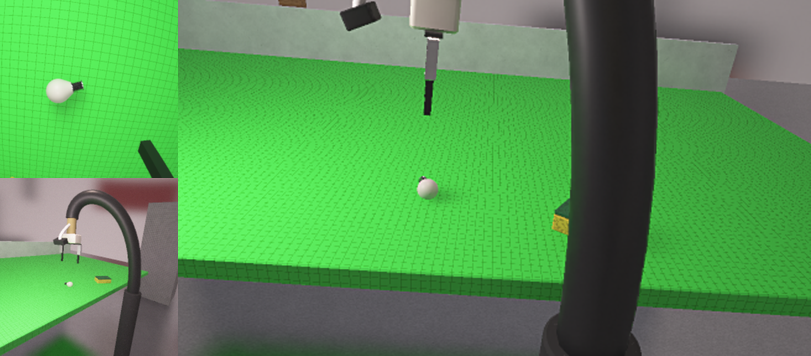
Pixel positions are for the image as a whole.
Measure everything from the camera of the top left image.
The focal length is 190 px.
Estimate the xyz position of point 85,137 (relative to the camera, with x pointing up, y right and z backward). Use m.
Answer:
(-0.074, -0.004, -0.279)

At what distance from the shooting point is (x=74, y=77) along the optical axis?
9.67 inches

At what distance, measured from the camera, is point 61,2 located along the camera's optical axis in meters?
0.212

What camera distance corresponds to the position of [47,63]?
0.235 m

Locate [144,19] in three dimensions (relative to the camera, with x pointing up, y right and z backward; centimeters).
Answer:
(9.1, 7.6, -23.1)

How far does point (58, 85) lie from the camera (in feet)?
0.720

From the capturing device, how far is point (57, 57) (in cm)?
23.4

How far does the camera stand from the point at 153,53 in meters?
0.248

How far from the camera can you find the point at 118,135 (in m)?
0.285

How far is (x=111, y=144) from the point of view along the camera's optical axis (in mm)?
288
